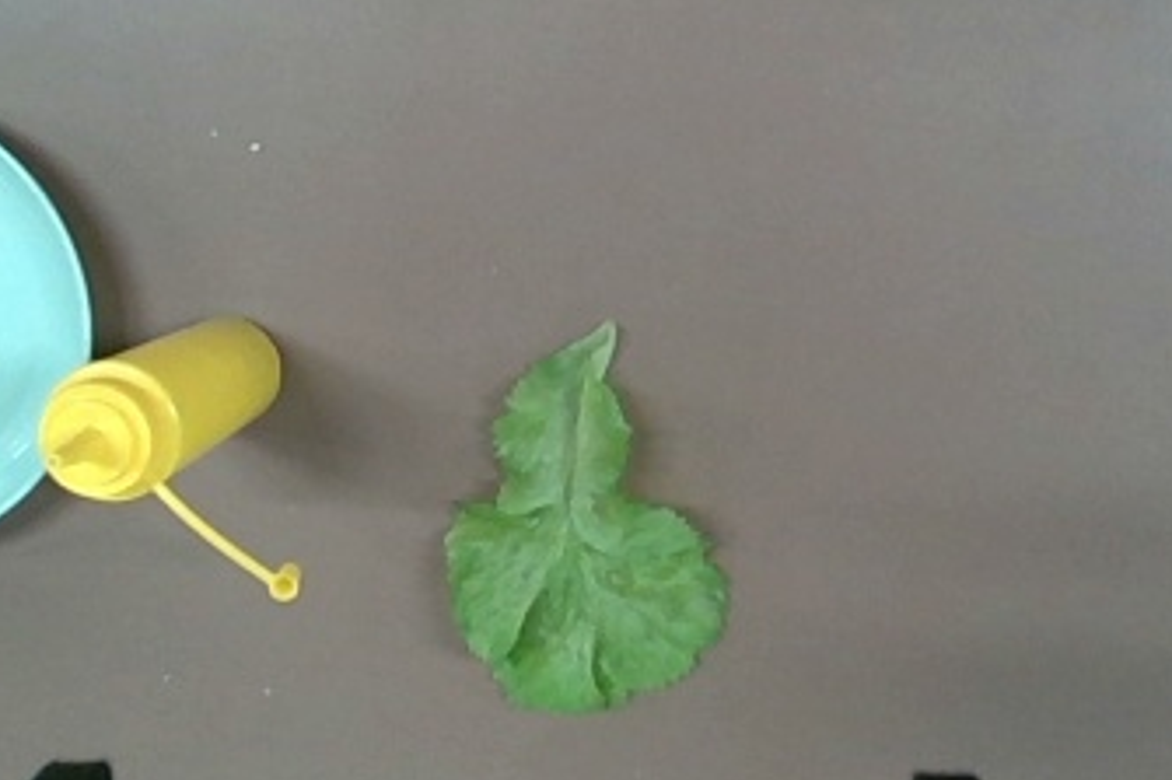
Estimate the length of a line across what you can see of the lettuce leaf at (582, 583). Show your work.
Actual size ≈ 14.1 cm
Edge pixels: (505, 406), (631, 694)
Size in pixels = √((631 - 505)² + (694 - 406)²) = 314 px
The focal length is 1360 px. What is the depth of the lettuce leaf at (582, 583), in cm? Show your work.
Distance = focal length · actual size / size in pixels = 1360 · 14.1 / 314 = 61.1 cm
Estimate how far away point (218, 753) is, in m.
0.612
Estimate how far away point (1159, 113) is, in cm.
57.1
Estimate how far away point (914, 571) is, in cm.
59.7
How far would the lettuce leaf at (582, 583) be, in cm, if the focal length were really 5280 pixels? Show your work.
Distance = focal length · actual size / size in pixels = 5280 · 14.1 / 314 = 237.1 cm
